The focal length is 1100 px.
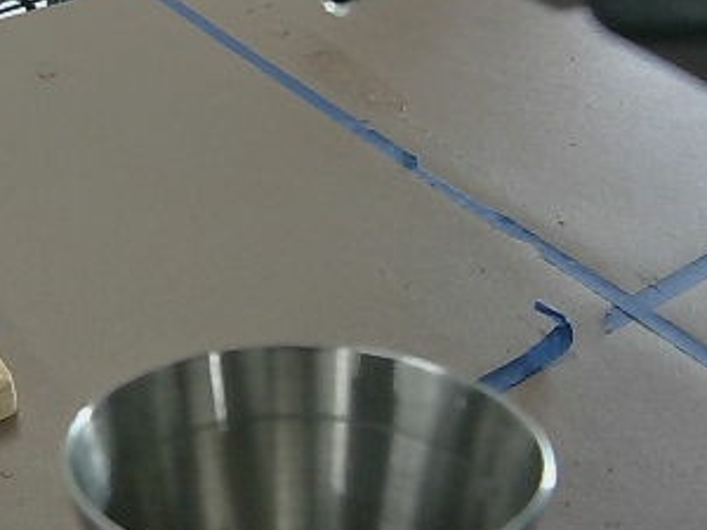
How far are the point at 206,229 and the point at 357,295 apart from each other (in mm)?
80

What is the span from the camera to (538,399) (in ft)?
1.399

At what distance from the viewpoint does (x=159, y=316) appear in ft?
1.457

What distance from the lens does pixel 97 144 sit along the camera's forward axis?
0.545 m

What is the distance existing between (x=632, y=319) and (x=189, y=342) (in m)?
0.181

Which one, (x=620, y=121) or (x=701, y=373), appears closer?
(x=701, y=373)

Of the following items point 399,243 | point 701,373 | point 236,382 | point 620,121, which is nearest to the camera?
point 236,382

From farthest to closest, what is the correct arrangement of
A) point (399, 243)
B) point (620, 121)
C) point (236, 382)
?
point (620, 121) → point (399, 243) → point (236, 382)

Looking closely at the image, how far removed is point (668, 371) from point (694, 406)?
19 mm

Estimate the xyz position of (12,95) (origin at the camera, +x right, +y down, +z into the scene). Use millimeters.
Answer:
(-185, -93, 578)

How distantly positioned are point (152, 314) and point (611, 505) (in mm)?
187

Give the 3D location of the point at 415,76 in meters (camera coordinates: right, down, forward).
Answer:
(0.035, -0.107, 0.625)

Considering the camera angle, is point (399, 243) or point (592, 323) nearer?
point (592, 323)

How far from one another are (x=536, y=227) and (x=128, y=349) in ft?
0.656

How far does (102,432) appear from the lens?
21.6 centimetres

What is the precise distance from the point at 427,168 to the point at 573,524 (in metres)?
0.218

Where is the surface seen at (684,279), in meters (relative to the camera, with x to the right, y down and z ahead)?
(0.140, 0.006, 0.493)

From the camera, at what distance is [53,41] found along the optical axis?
632 millimetres

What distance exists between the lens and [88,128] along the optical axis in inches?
21.93

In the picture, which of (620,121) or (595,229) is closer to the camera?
(595,229)

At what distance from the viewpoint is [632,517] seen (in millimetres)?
385

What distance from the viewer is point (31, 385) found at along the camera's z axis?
0.407m

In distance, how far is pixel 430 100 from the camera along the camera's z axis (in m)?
0.606
